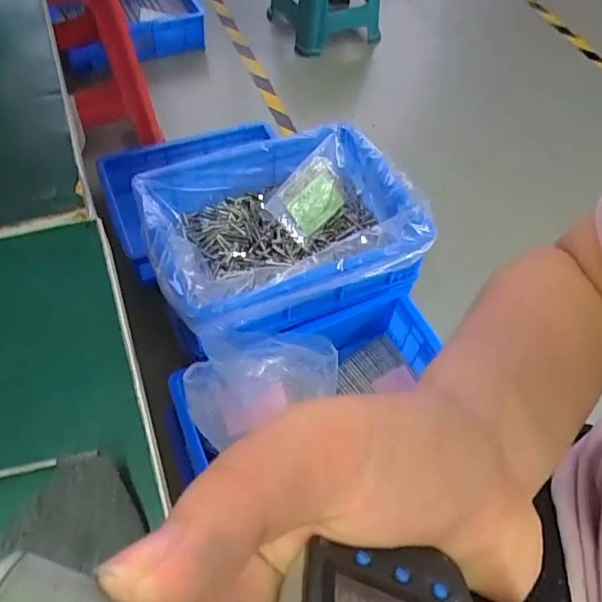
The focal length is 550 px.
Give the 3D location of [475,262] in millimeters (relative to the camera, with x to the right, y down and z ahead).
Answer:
(526, -116, 1672)

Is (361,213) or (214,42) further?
(214,42)

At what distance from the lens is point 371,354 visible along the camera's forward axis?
0.94 meters

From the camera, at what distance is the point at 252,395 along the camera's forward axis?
0.76 meters

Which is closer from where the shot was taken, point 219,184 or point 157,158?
point 219,184

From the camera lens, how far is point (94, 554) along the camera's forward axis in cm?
18.9

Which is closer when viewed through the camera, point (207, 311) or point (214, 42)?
point (207, 311)

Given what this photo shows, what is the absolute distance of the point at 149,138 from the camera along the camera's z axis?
1.23 metres

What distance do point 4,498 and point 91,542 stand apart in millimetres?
39

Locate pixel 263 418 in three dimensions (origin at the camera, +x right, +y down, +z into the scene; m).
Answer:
(-0.053, 0.167, 0.789)

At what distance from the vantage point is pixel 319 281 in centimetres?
78.8

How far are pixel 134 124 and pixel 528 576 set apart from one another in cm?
122.9

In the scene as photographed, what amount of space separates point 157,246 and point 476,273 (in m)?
1.18

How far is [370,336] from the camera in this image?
93.1cm

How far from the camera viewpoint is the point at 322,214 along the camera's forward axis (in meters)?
0.93

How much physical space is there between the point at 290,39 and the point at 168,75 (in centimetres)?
34.3

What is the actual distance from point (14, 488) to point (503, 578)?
0.552ft

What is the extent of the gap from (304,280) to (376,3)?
104.5 centimetres

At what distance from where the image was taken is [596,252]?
0.848 feet

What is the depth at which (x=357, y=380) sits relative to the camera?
91.4 centimetres

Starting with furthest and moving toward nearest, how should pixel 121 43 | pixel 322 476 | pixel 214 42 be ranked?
pixel 214 42 > pixel 121 43 > pixel 322 476

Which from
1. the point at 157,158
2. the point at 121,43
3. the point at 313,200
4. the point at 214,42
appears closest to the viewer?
the point at 313,200

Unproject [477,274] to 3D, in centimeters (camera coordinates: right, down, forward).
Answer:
(54.5, -8.2, 170.9)
